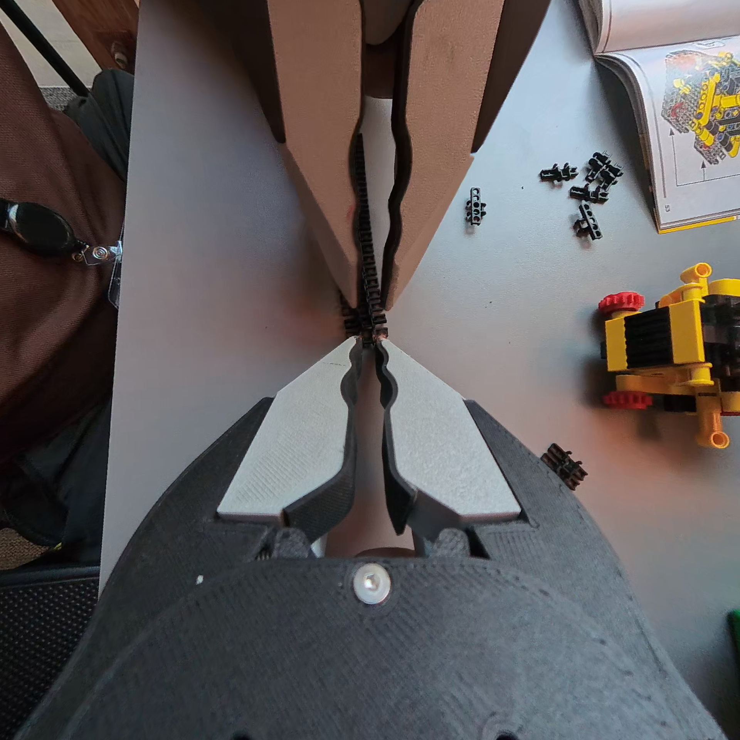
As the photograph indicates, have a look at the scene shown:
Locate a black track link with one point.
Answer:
(367, 335)

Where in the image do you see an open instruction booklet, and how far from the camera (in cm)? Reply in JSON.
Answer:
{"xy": [680, 120], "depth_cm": 17.1}

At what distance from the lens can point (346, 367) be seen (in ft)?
0.36

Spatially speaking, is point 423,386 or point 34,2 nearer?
point 423,386

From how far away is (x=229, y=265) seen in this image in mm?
157

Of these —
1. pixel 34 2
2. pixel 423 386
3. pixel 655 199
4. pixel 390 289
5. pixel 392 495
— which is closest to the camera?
pixel 392 495

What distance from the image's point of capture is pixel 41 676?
161 mm

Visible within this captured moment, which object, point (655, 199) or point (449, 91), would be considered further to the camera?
point (655, 199)

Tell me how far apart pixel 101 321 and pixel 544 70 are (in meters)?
0.35

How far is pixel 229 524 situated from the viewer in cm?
6.2

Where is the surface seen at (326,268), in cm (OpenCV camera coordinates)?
(-2.3, -5.2, 16.0)

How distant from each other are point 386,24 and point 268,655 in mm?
166

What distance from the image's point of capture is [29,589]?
0.553 ft

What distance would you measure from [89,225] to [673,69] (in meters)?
0.38

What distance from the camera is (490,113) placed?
0.322 feet

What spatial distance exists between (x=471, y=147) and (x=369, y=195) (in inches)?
2.99

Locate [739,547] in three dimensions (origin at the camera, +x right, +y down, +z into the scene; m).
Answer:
(0.180, 0.086, 0.151)

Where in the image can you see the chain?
(366, 240)

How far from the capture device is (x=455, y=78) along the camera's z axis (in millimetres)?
92

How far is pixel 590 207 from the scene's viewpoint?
169 millimetres
